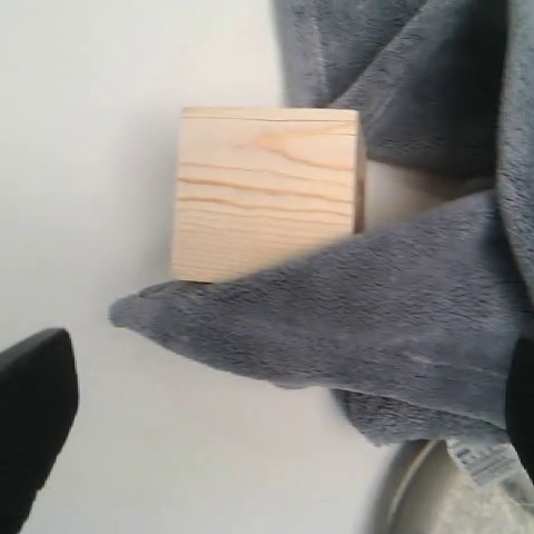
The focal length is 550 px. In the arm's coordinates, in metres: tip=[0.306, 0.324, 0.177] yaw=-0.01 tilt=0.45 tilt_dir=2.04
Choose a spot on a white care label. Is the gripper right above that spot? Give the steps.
White care label: pixel (487, 464)
Spot straight below the gripper: (340, 337)
Offset right in the image ≈ 0.069 m
Offset up in the image ≈ -0.068 m
Image right, in the arm's axes = (cos(yaw), sin(yaw)) = (cos(-0.01), sin(-0.01)) = (1.000, -0.010)
Image up, in the arm's axes = (-sin(yaw), cos(yaw)) = (0.010, 1.000)
Move = offset right × image right + offset up × image up = 0.069 × (1.000, -0.010) + (-0.068) × (0.010, 1.000) = (0.068, -0.069) m
Goal = tip + move = (0.306, 0.324) + (0.068, -0.069) = (0.374, 0.255) m
Distance to move = √(0.068² + (-0.069)²) = 0.097 m
Lined up (within 0.02 m)? 0.097 ≥ 0.02, so no
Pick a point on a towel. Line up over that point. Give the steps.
Towel: pixel (403, 317)
Spot straight below the gripper: (340, 337)
Offset right in the image ≈ 0.026 m
Offset up in the image ≈ 0.009 m
Image right, in the arm's axes = (cos(yaw), sin(yaw)) = (cos(-0.01), sin(-0.01)) = (1.000, -0.010)
Image up, in the arm's axes = (-sin(yaw), cos(yaw)) = (0.010, 1.000)
Move = offset right × image right + offset up × image up = 0.026 × (1.000, -0.010) + 0.009 × (0.010, 1.000) = (0.026, 0.009) m
Goal = tip + move = (0.306, 0.324) + (0.026, 0.009) = (0.332, 0.333) m
Distance to move = √(0.026² + 0.009²) = 0.028 m
Lined up before the move (within 0.02 m)? 0.028 ≥ 0.02, so no
